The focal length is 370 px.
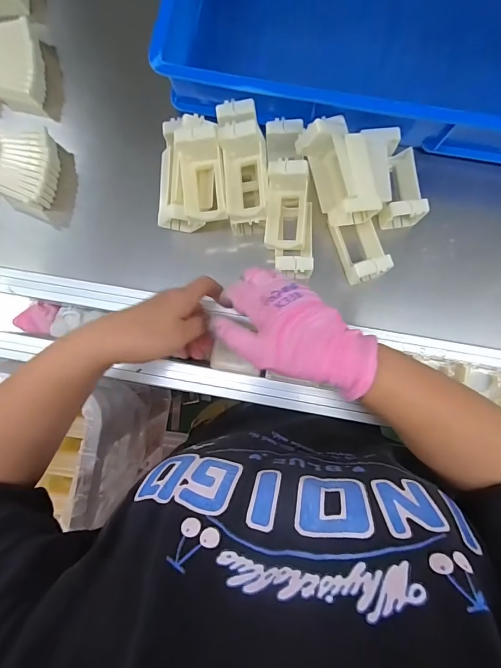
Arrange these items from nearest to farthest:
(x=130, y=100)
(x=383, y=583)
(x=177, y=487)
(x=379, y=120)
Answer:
(x=383, y=583)
(x=177, y=487)
(x=379, y=120)
(x=130, y=100)

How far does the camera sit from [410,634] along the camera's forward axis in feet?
0.583

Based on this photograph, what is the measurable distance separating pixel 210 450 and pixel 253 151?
0.385 m

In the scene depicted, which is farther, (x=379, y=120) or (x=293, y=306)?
(x=379, y=120)

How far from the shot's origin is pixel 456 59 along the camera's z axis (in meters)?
0.561

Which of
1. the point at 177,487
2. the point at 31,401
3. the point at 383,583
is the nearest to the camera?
the point at 383,583

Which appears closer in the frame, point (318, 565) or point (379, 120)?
point (318, 565)

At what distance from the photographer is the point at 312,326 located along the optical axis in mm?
286

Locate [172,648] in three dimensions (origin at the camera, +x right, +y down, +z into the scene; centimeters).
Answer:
(-3.7, 14.8, 17.4)

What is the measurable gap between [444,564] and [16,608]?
223 mm

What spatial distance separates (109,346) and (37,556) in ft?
0.469

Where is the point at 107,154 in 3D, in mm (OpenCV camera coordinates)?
(-684, -857, 1763)

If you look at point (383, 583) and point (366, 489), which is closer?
point (383, 583)

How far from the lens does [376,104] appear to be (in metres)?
0.590

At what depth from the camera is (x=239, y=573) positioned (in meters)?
0.211

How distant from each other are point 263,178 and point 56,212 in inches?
13.00

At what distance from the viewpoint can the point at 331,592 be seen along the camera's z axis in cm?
20.2

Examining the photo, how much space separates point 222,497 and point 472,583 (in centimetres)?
14.7

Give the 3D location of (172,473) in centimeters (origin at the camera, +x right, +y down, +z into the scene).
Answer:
(-5.7, 10.2, 26.9)

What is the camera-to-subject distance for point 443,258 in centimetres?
53.1

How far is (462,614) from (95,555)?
0.198m

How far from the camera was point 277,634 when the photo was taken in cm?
18.4

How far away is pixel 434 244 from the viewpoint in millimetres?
528
